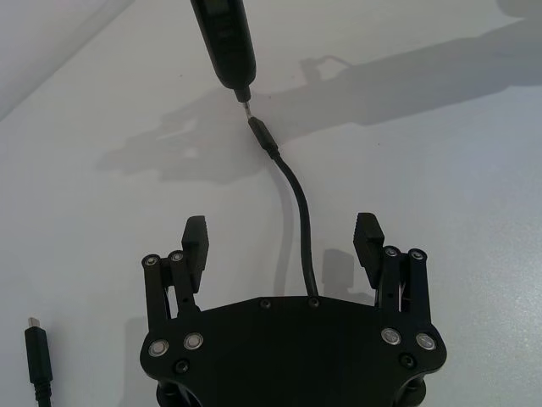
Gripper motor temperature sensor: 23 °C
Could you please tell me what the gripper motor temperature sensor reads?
23 °C
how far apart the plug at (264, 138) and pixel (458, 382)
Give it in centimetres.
18.1
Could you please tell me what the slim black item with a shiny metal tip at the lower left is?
It is the plug at the end of a black cable.
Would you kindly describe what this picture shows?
A black two-fingered gripper is over a pale surface with a black cable in the middle, a dark handheld-looking device at the top and another cable plug at the lower left.
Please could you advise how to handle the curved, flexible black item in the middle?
Grip it gently, without sharp bends.
